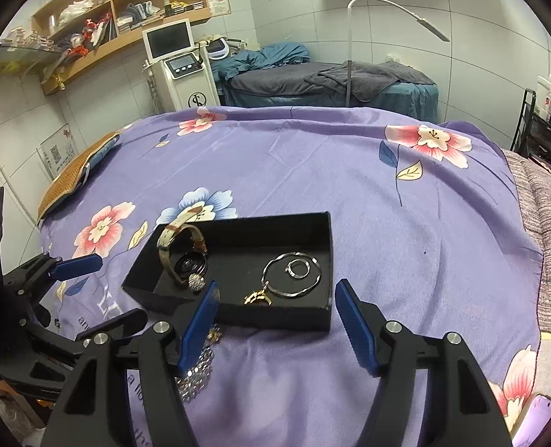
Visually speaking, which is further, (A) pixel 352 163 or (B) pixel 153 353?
(A) pixel 352 163

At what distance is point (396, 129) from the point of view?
12.61 inches

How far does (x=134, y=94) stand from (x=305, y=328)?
2.048 meters

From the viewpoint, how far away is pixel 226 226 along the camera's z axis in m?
0.221

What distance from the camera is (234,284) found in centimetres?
20.7

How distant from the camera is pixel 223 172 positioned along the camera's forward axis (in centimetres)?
37.9

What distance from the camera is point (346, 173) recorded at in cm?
29.9

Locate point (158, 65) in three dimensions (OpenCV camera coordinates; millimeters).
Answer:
(-756, -1019, 1021)

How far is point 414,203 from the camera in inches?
8.75

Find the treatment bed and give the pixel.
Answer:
[313, 81]

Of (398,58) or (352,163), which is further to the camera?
(398,58)

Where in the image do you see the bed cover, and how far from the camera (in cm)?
(313, 164), 33.6 cm

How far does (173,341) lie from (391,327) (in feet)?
0.275

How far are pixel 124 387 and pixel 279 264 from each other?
17.4cm

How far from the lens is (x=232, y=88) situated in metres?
1.496

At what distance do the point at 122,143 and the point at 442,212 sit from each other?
0.947 m

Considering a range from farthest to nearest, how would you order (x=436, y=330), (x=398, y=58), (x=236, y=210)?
(x=398, y=58), (x=236, y=210), (x=436, y=330)

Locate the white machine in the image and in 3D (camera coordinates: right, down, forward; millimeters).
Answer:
(182, 70), at (-599, -990, 1097)

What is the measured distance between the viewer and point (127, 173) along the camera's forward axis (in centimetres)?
46.5

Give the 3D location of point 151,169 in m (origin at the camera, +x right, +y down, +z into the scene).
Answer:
(-0.290, -0.126, 0.453)

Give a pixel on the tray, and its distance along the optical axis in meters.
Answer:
(276, 316), 0.146 meters
